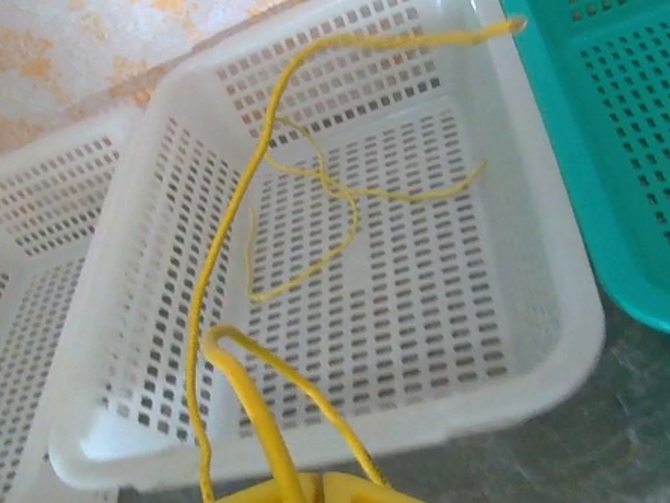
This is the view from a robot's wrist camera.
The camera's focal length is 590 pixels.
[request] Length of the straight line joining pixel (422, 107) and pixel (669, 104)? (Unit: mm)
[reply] About 173 millimeters.
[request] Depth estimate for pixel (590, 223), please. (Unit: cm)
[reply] I'd estimate 23.2 centimeters.
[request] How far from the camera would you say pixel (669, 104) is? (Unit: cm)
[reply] It's roughly 38.1 centimeters from the lens.
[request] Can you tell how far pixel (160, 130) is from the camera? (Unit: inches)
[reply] About 17.7 inches from the camera.
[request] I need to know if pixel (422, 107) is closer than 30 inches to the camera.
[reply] Yes.
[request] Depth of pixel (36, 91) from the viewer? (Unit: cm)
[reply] About 53.2 centimeters from the camera.
